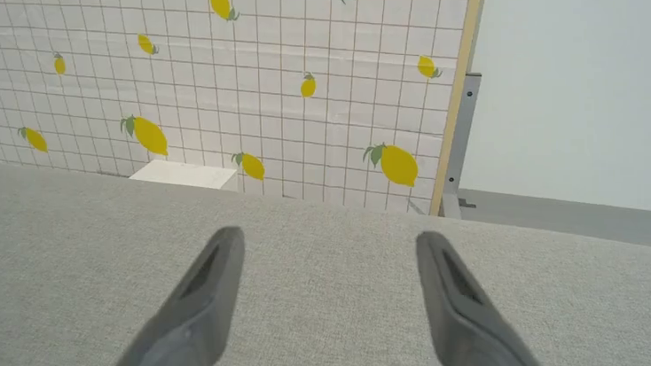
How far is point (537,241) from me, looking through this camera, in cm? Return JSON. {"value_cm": 43.1}
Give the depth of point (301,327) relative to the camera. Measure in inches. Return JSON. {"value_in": 11.6}
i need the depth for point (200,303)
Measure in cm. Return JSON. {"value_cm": 8.1}
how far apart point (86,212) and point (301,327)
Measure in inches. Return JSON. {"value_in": 10.5}
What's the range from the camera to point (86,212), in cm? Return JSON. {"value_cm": 42.5}
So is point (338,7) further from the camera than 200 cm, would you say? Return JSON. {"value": false}
